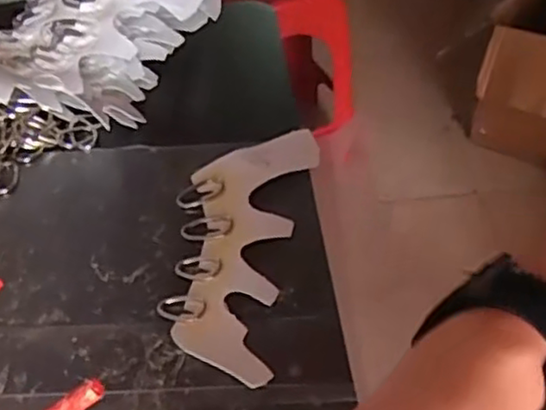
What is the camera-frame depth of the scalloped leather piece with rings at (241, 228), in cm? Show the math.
Opposite edges: (299, 129), (246, 386)
Actual size across the view ~ 16.5 cm
Size in pixels = sqrt((299 - 246)**2 + (386 - 129)**2) = 262 px
Focal length ~ 670 px
Depth = focal length * actual size / size in pixels = 670 * 16.5 / 262 = 42.2 cm
